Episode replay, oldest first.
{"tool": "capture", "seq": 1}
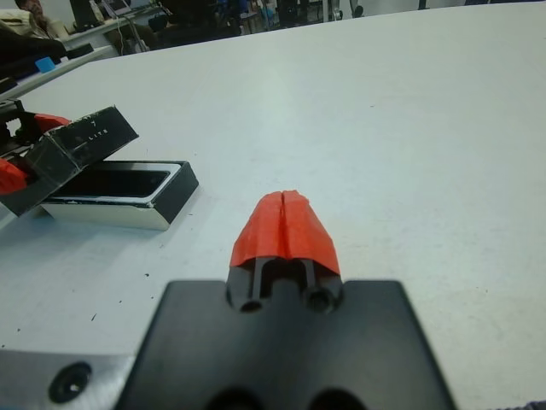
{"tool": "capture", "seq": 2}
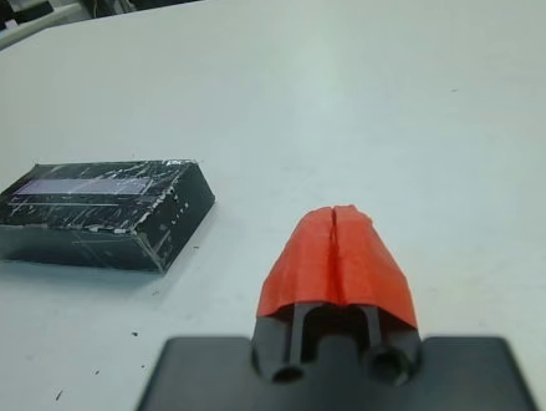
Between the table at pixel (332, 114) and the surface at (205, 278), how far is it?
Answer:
~14.2 cm
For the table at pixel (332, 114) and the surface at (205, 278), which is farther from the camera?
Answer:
the table at pixel (332, 114)
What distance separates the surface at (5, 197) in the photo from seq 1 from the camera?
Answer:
~17.6 cm
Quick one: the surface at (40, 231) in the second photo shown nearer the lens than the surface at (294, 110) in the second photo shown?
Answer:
yep
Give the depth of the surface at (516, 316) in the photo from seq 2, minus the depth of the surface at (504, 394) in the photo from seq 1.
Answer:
2.7 cm
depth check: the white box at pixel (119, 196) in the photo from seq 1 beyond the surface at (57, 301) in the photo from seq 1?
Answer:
yep
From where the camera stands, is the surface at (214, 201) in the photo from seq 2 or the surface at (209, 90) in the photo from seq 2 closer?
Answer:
the surface at (214, 201) in the photo from seq 2
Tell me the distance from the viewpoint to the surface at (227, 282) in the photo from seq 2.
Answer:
~15.8 cm
